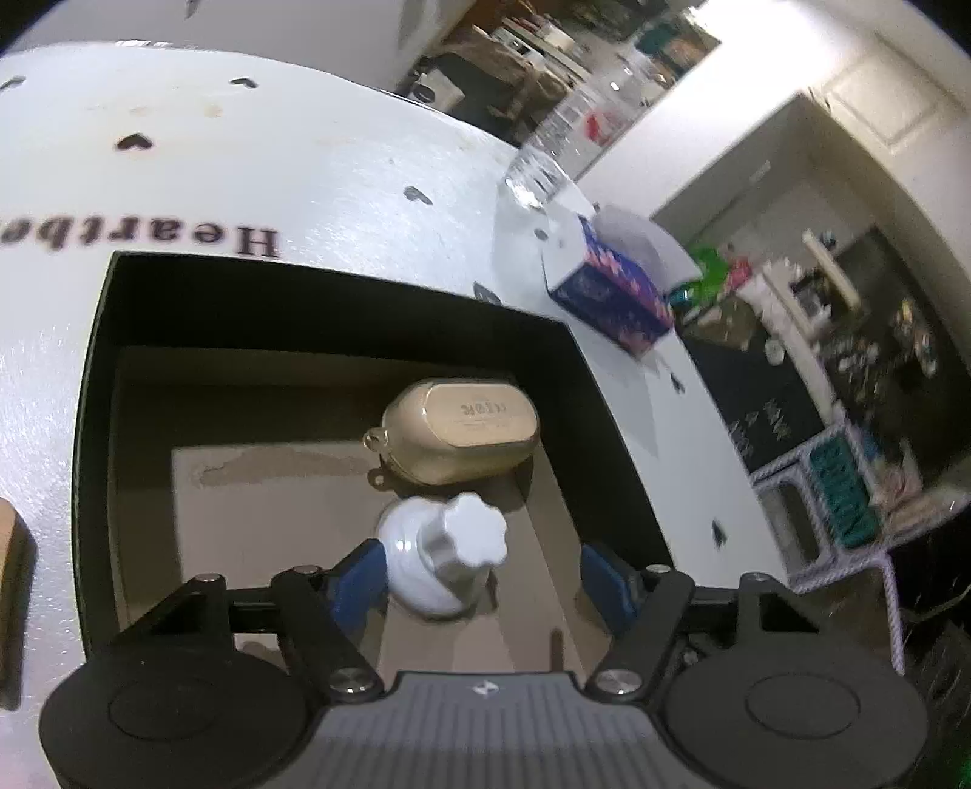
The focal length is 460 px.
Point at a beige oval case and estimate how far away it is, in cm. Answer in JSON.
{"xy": [465, 431], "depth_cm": 17.6}
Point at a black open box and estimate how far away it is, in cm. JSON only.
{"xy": [613, 437], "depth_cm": 19.2}
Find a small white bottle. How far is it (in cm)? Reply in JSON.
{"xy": [440, 559], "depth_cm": 14.3}
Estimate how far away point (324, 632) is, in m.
0.074
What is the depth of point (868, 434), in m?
1.016
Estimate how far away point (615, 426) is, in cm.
19.2
